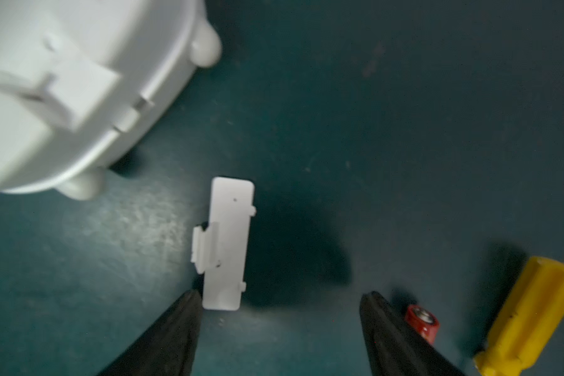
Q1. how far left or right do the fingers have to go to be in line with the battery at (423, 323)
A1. 7.2 cm right

